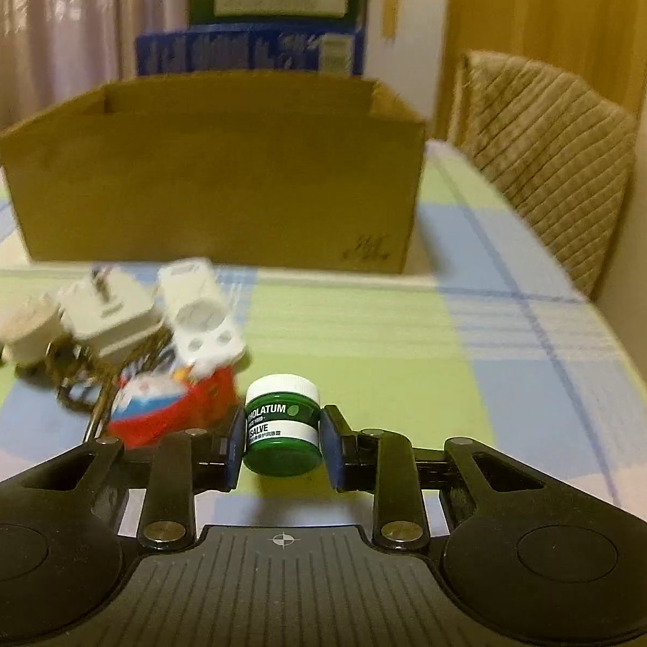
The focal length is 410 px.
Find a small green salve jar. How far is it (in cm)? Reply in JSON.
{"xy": [282, 423], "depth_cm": 12.5}
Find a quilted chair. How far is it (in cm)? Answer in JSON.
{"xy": [549, 160], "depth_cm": 58.7}
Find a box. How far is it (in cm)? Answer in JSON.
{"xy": [219, 182], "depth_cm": 27.4}
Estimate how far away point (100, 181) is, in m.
0.27
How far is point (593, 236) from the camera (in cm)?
64.8
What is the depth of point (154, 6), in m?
1.08
